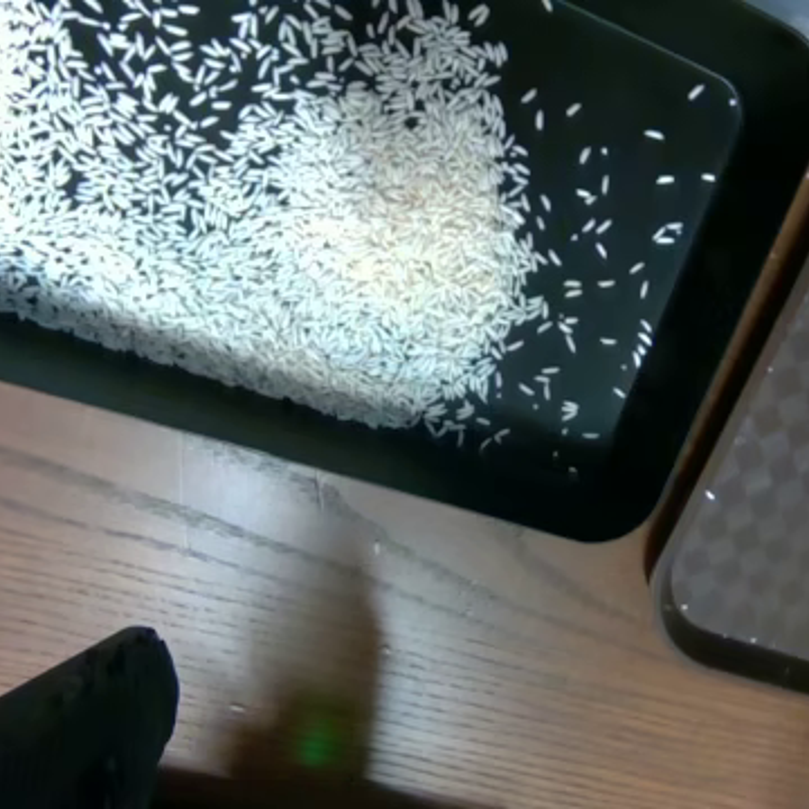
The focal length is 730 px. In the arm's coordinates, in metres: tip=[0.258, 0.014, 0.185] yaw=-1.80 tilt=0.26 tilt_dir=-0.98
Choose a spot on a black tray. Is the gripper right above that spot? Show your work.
Black tray: pixel (612, 55)
Spot straight below the gripper: (406, 363)
Offset right in the picture ≈ 0.075 m
Offset up in the picture ≈ 0.110 m
Picture right, in the arm's axes = (cos(yaw), sin(yaw)) = (cos(-1.80), sin(-1.80)) = (-0.227, -0.974)
Picture up, in the arm's axes = (-sin(yaw), cos(yaw)) = (0.974, -0.227)
Move = offset right * picture right + offset up * picture up = 0.075 * (-0.227, -0.974) + 0.110 * (0.974, -0.227) = (0.090, -0.098) m
New position = tip + move = (0.258, 0.014) + (0.090, -0.098) = (0.348, -0.084) m
Distance to move = sqrt(0.090^2 + (-0.098)^2) = 0.133 m
Lined up (within 0.02 m)? 0.133 >= 0.02, so no
